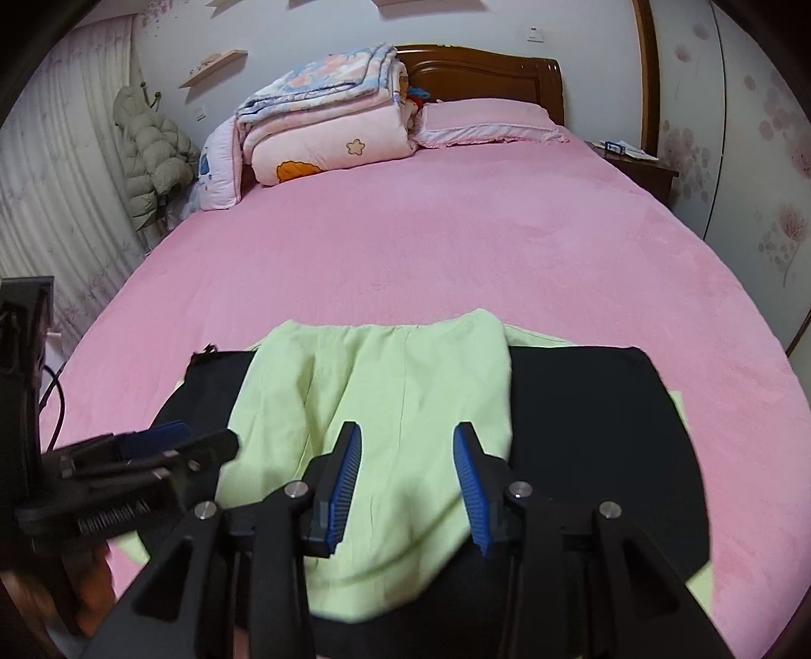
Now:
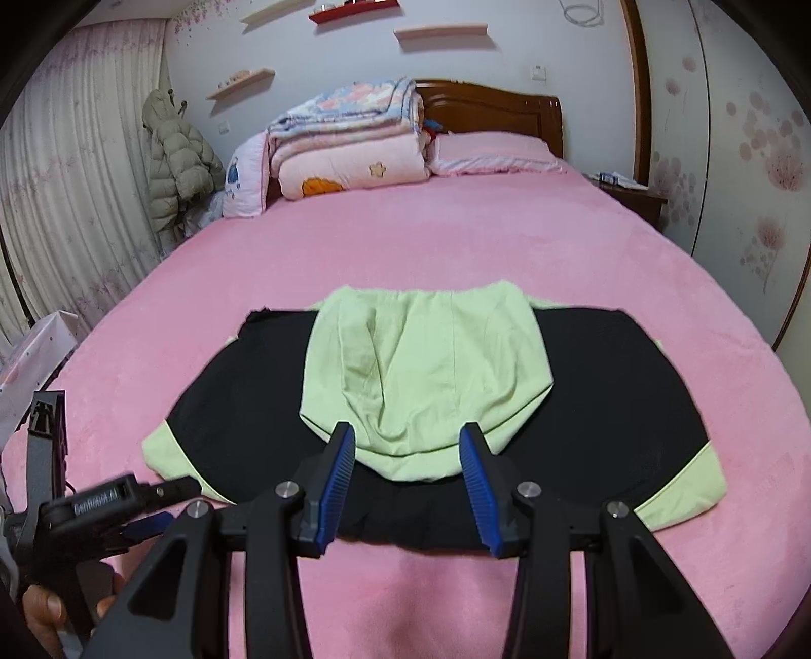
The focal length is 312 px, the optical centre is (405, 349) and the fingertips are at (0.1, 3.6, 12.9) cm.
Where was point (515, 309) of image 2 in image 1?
[486, 348]
